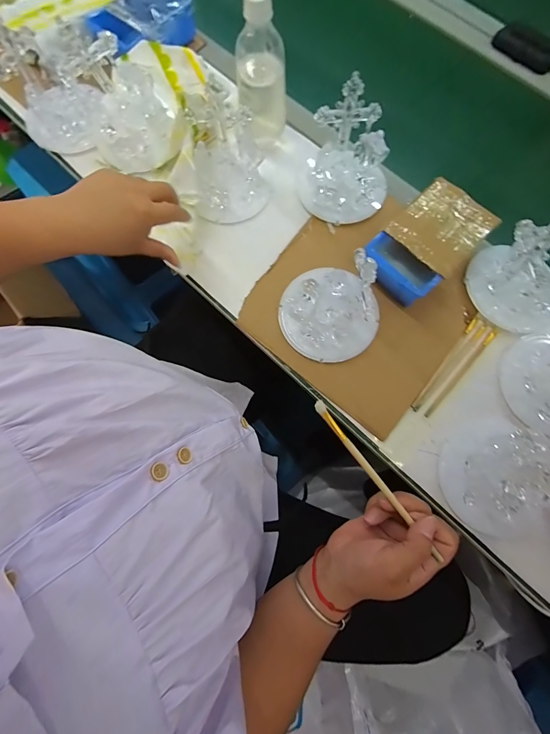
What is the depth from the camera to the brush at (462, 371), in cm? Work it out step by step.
Edge pixels: (493, 327), (423, 414)
Actual span across the line of sight ≈ 14.6 cm
Span in the image = √((493 - 423)² + (414 - 327)²) = 112 px
Focal length ≈ 330 px
Distance from the camera = focal length · actual span / span in the image = 330 · 14.6 / 112 = 43.0 cm
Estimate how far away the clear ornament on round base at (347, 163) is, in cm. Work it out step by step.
Edge pixels: (355, 71), (345, 224)
Actual span across the line of sight ≈ 20.7 cm
Span in the image = √((355 - 345)² + (224 - 71)²) = 153 px
Distance from the camera = focal length · actual span / span in the image = 330 · 20.7 / 153 = 44.6 cm
